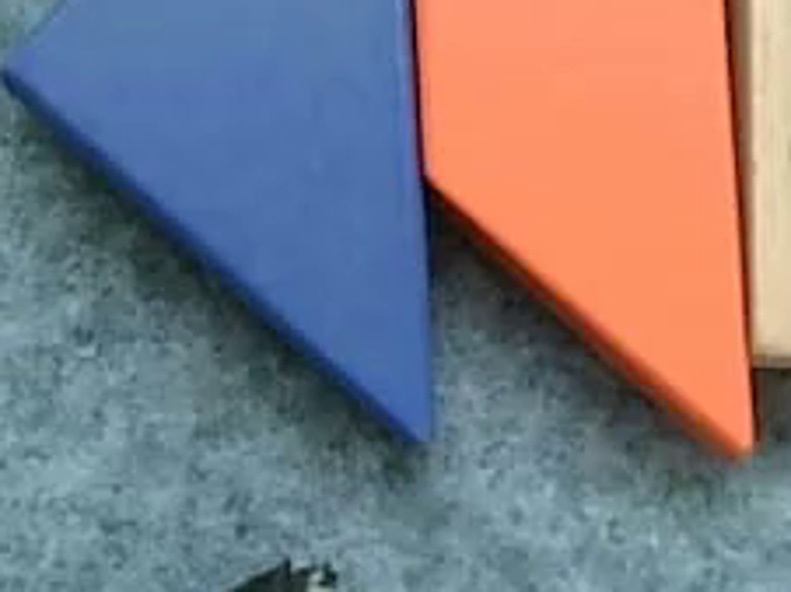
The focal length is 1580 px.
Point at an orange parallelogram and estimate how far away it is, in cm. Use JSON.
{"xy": [579, 138], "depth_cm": 12.7}
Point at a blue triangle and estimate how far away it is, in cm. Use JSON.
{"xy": [229, 61], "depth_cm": 12.7}
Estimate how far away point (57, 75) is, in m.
0.127
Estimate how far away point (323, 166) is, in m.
0.126
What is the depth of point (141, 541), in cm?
13.4
